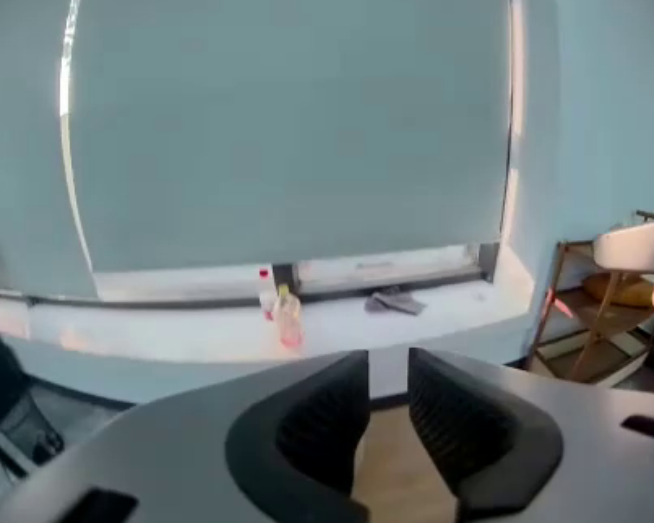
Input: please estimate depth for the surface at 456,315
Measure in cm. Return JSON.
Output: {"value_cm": 98.1}
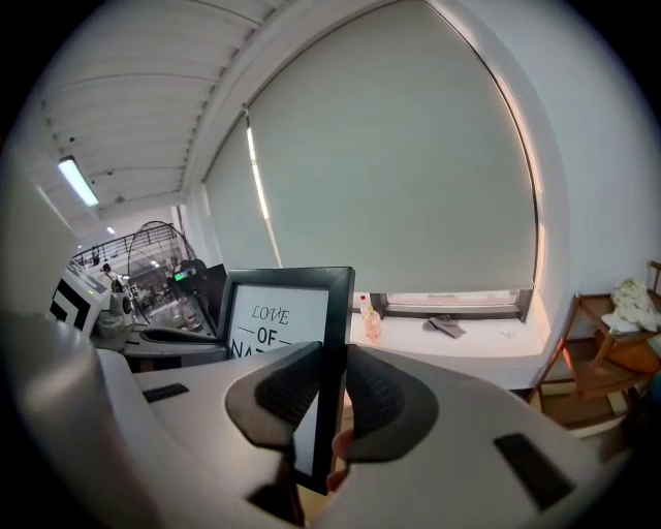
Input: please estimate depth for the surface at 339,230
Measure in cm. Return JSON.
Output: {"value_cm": 113.9}
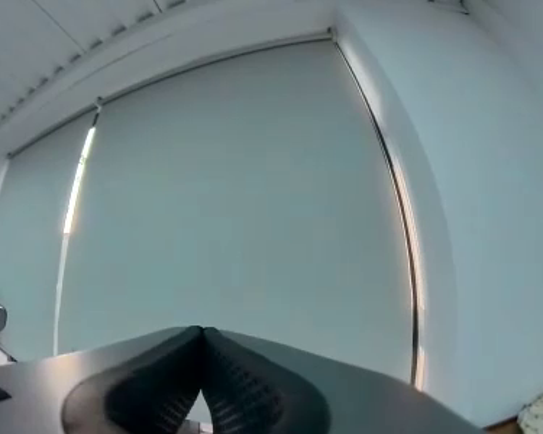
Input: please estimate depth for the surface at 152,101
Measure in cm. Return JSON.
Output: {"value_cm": 142.6}
